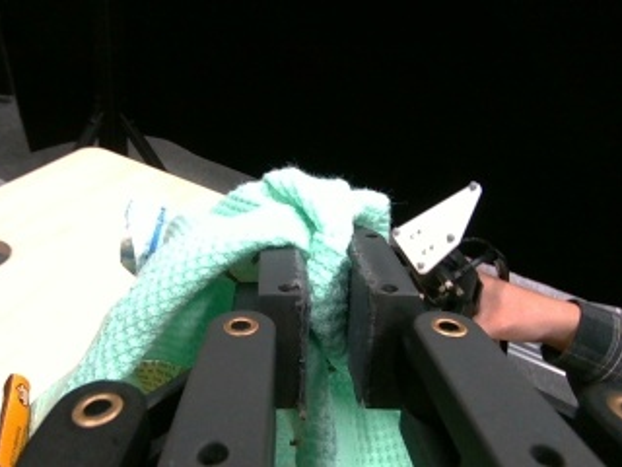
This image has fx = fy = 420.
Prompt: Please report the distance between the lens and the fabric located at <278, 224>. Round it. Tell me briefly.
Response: 10 centimetres from the camera.

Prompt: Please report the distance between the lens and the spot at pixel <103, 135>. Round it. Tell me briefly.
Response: 157 centimetres from the camera.

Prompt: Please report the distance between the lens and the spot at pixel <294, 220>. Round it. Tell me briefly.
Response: 10 centimetres from the camera.

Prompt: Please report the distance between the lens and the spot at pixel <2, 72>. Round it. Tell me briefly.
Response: 202 centimetres from the camera.

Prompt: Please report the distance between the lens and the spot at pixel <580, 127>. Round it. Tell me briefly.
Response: 93 centimetres from the camera.

